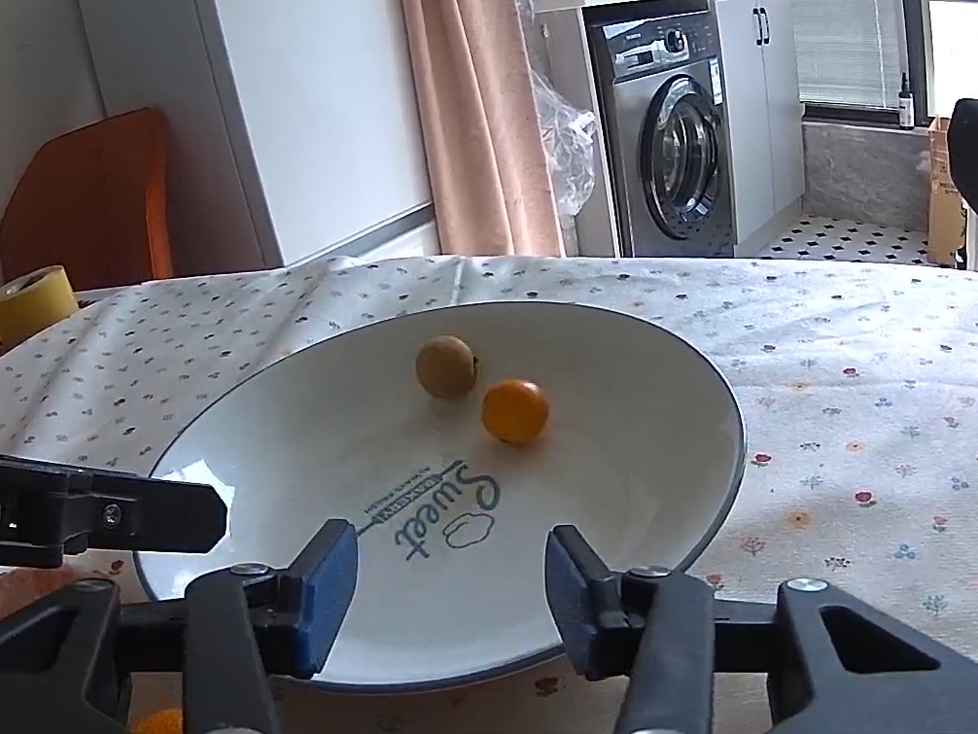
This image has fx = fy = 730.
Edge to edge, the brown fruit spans 2.8 centimetres.
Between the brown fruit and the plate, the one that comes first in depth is the plate.
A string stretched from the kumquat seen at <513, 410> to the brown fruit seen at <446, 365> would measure 4.2 centimetres.
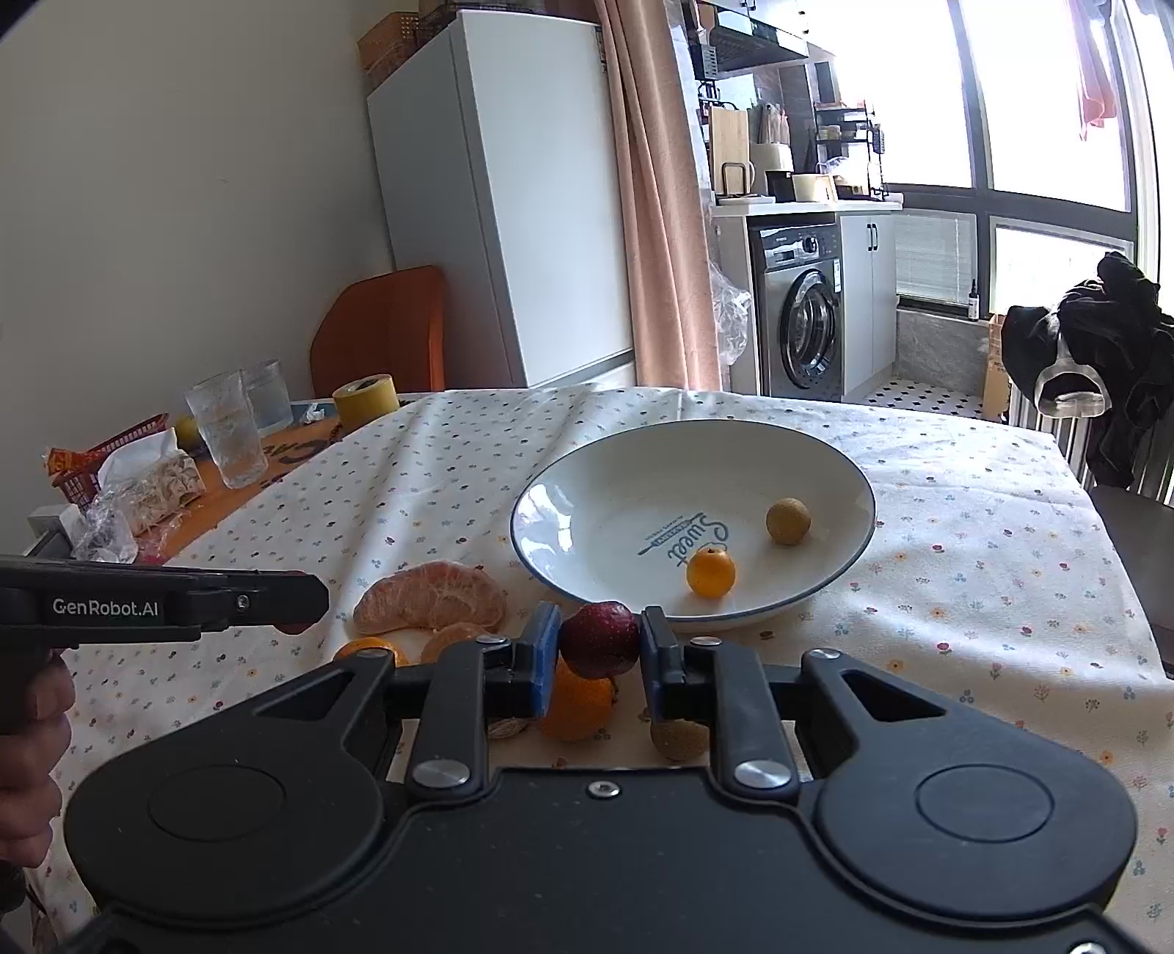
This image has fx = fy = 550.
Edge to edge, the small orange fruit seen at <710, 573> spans 2.6 centimetres.
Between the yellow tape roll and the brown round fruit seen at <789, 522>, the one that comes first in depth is the brown round fruit.
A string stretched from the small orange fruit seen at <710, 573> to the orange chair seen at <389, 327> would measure 118.0 centimetres.
